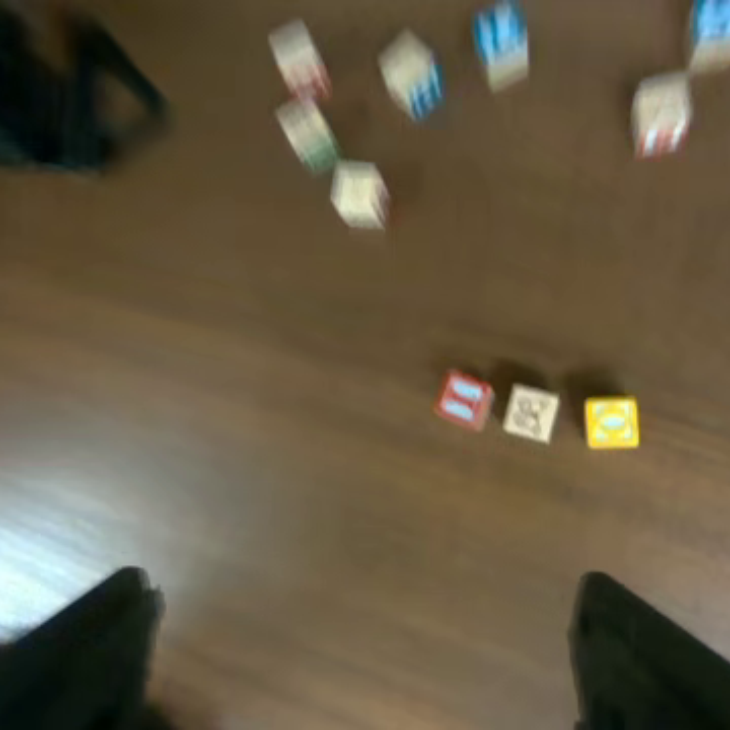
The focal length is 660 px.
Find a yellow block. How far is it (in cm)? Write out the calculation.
Location: (611, 412)
Opposite edges: (587, 423), (637, 423)
Apparent span = 637 − 587 = 50 px
Actual span ≈ 3.1 cm
Distance = focal length × actual span / apparent span = 660 × 3.1 / 50 = 40.9 cm
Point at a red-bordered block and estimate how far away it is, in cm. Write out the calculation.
Location: (467, 398)
Opposite edges: (442, 392), (489, 411)
Apparent span = √((489 − 442)² + (411 − 392)²) = 51 px
Actual span ≈ 3.5 cm
Distance = focal length × actual span / apparent span = 660 × 3.5 / 51 = 45.3 cm
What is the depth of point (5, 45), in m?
0.282
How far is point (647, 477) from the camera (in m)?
0.439
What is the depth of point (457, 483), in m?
0.473
